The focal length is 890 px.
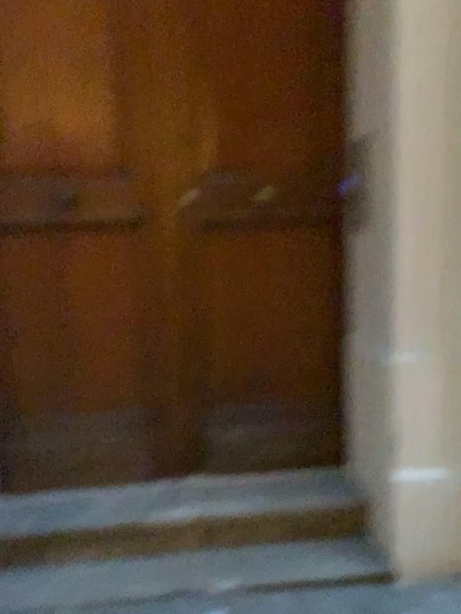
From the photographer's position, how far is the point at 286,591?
9.53 feet

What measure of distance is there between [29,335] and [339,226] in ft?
4.09

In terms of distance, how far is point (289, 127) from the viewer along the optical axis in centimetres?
338

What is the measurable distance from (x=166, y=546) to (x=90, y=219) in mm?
1220

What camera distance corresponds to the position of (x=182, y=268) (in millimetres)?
3371

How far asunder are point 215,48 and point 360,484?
5.61 ft

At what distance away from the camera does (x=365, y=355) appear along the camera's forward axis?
3.26 m

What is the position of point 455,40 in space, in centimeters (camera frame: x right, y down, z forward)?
(72, -85, 286)

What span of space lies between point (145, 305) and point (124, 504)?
741mm

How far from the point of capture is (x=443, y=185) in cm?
292

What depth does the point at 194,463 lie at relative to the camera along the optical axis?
3461 mm

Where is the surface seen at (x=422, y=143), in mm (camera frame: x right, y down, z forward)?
(627, -530, 2891)

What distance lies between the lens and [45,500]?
10.4 feet

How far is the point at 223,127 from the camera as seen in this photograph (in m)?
3.34

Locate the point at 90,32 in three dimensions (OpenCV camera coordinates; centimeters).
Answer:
(-50, -98, 322)

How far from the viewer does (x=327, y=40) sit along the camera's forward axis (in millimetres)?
3364
